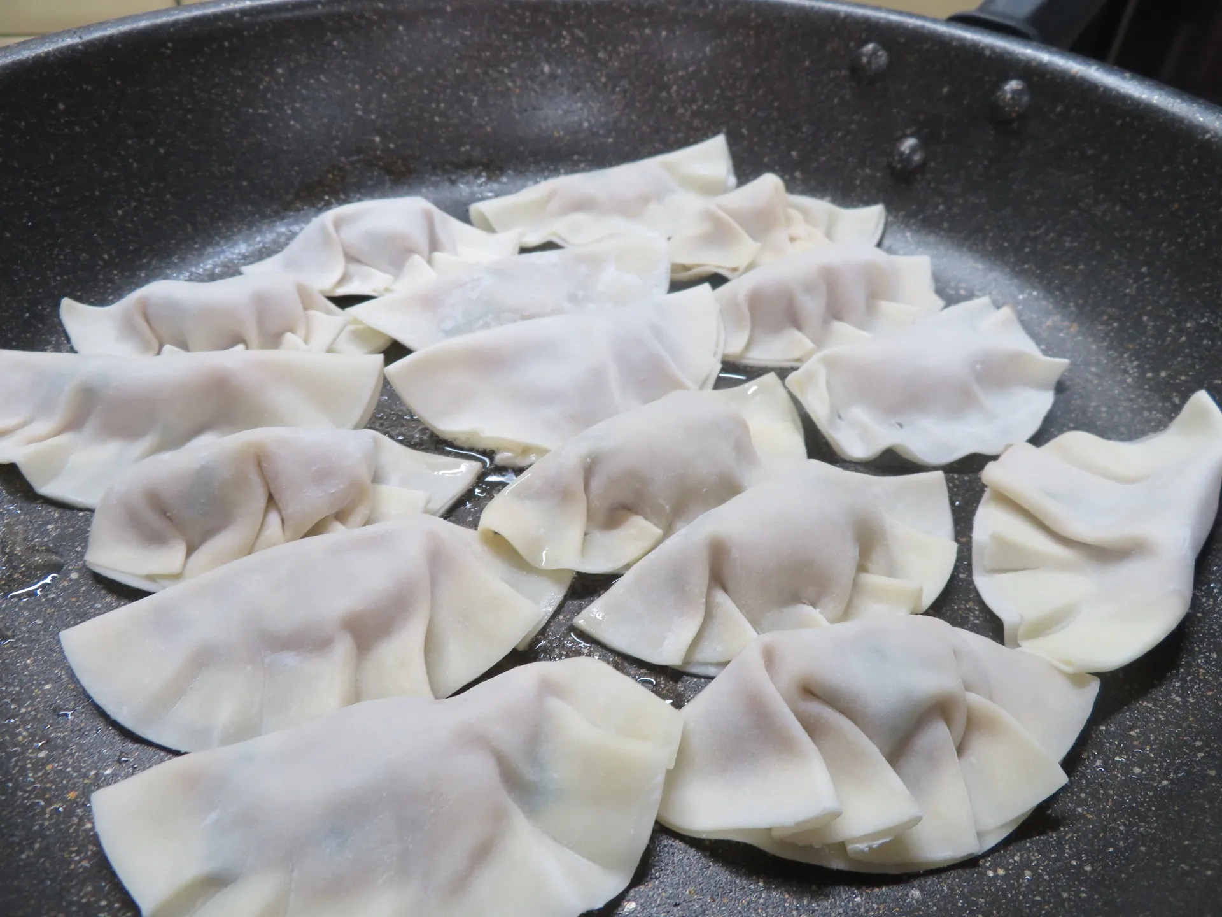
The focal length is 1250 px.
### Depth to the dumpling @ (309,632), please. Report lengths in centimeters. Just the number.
21.6

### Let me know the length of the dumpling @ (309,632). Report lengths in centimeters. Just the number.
8.7

